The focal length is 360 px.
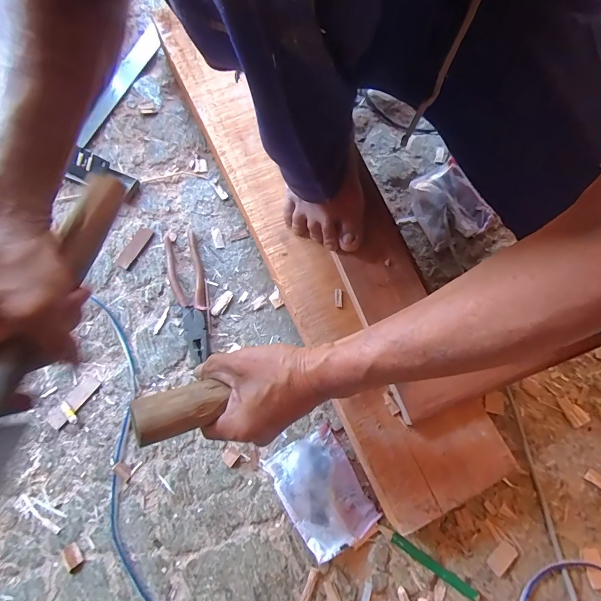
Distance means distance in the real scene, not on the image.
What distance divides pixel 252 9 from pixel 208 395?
261mm

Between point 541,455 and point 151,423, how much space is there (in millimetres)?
484

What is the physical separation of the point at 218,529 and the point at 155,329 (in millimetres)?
268

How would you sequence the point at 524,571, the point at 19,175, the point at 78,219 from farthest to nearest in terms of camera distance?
the point at 524,571 → the point at 78,219 → the point at 19,175

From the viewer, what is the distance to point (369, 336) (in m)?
0.275

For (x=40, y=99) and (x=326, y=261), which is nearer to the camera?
(x=40, y=99)

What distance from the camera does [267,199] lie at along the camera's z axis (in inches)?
19.62

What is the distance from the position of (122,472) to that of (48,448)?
0.100m

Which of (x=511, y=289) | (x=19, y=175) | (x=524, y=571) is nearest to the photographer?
(x=511, y=289)

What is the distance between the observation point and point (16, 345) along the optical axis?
24.1cm

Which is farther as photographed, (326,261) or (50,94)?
(326,261)

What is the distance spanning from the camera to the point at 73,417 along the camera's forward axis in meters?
0.466

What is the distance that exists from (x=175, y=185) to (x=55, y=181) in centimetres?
31.5

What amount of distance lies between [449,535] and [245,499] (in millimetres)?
252

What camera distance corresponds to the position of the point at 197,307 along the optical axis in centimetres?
49.6

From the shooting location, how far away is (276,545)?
0.433 m

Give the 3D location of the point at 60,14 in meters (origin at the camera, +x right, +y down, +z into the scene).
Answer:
(-0.172, -0.206, 0.259)

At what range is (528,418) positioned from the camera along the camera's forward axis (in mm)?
494

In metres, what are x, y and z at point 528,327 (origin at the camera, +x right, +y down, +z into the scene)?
(0.132, 0.016, 0.209)

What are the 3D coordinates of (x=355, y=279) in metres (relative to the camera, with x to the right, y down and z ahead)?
(0.067, -0.026, 0.438)

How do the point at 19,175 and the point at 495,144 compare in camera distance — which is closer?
the point at 19,175

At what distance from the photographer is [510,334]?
0.215 meters

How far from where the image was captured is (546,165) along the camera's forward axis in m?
0.338
